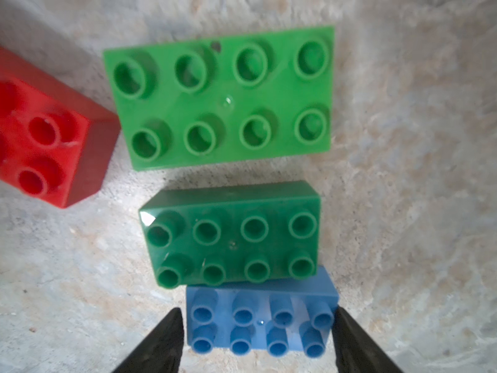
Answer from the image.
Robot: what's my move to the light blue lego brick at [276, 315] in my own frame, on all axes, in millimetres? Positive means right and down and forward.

[+8, -12, -8]

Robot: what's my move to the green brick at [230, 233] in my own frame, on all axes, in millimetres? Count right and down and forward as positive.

[-9, -43, -1]

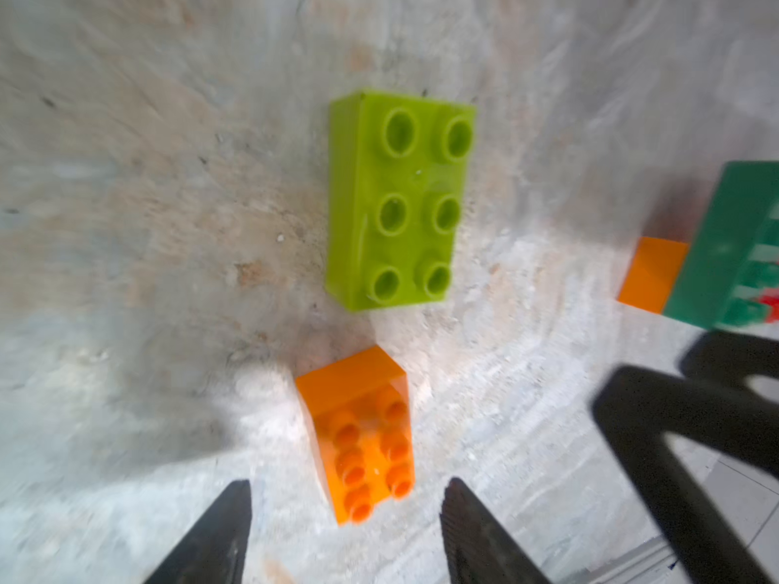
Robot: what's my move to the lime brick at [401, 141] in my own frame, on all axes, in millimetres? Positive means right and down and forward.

[+13, -85, +22]

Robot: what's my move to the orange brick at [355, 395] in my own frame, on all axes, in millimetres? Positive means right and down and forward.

[+2, -24, +10]

